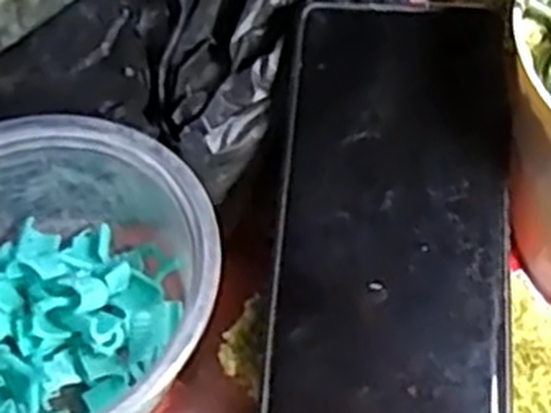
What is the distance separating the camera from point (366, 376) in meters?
0.279

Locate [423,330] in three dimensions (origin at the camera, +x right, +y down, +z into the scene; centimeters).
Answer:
(4.6, 3.8, 28.2)

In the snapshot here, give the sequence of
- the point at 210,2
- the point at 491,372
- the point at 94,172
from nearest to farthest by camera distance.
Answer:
1. the point at 491,372
2. the point at 94,172
3. the point at 210,2

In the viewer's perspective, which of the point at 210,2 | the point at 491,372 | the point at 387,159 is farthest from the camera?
the point at 210,2

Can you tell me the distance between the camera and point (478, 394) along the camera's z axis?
27.3 centimetres

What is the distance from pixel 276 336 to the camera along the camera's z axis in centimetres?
28.5

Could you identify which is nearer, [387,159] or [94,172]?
[387,159]

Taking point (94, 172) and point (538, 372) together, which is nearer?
point (538, 372)

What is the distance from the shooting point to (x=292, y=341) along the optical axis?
0.933ft

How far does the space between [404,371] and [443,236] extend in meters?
0.044

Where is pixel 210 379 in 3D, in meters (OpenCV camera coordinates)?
(-0.022, 0.061, 0.341)

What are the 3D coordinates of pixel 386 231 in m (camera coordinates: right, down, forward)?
(0.036, 0.008, 0.294)

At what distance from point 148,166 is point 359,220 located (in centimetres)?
7.7

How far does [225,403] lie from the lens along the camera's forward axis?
33.7 centimetres

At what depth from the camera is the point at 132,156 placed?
1.060 ft

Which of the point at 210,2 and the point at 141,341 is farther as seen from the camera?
the point at 210,2

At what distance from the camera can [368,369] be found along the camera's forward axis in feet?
0.918

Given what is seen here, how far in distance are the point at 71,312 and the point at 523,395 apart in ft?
0.481

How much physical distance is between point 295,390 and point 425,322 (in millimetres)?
44

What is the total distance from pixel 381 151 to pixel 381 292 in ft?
0.160

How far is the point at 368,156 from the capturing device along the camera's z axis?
30.7 cm

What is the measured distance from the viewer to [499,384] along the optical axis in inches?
10.84

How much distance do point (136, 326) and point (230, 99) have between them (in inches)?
3.38
